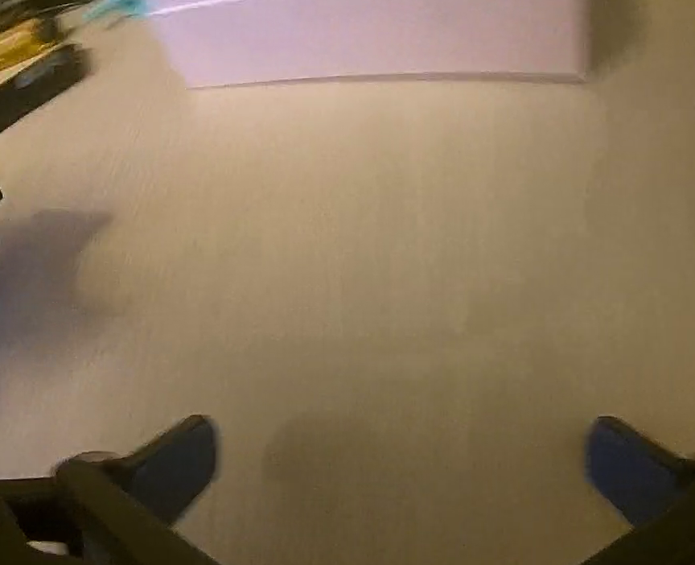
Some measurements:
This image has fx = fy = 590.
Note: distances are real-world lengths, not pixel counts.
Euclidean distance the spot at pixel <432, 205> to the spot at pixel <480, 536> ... 12 cm.
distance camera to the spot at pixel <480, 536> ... 15 cm.
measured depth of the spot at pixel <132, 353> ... 21 cm.
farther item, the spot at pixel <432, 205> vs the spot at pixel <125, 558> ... The spot at pixel <432, 205>.
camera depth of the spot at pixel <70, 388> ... 21 cm.
